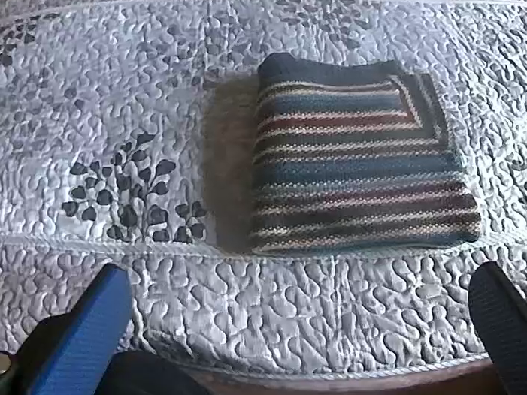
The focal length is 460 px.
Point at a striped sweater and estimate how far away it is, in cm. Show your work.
Location: (356, 158)
Edges: (252, 153), (458, 153)
Size in the image = 458 − 252 = 206 px
Actual size ≈ 26.7 cm
Depth = focal length × actual size / size in the image = 460 × 26.7 / 206 = 59.6 cm
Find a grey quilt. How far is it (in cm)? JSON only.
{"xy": [37, 94], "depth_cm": 65.2}
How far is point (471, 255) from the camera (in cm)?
50.8
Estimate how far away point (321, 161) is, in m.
0.56
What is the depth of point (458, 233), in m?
0.52
